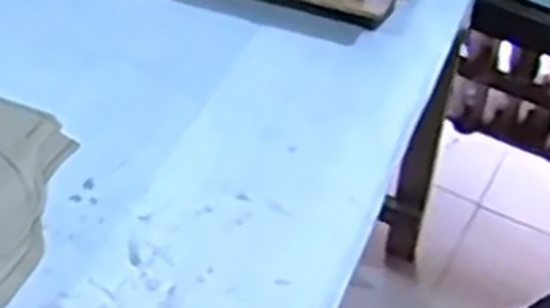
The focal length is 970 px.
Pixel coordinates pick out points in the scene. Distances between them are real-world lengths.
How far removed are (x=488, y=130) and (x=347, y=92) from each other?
32.36 inches

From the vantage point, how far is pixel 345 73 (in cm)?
113.2

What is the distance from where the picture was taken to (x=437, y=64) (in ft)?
3.875

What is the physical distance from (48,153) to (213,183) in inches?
6.87

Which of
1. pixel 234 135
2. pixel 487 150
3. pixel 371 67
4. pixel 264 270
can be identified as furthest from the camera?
pixel 487 150

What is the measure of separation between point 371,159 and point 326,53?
15.2 centimetres

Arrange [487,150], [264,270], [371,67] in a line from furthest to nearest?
1. [487,150]
2. [371,67]
3. [264,270]

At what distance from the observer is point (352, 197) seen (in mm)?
1018

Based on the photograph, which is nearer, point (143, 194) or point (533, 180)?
point (143, 194)

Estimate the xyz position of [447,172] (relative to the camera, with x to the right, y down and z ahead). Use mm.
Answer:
(352, 37, 1987)

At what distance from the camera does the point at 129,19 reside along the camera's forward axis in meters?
1.167

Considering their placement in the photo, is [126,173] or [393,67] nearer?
[126,173]

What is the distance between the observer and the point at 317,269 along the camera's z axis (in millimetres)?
923

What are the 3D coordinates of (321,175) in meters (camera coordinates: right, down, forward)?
(0.049, 0.022, 1.022)

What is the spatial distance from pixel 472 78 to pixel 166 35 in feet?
2.539

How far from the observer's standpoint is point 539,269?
6.749 feet

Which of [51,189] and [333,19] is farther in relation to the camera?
[333,19]

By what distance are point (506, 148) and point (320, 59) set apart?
870mm

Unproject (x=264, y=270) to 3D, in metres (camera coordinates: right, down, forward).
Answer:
(-0.010, 0.108, 0.913)

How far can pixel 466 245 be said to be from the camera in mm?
2079

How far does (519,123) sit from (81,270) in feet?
3.602

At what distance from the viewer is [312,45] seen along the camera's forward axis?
45.02 inches

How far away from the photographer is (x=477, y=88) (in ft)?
5.759
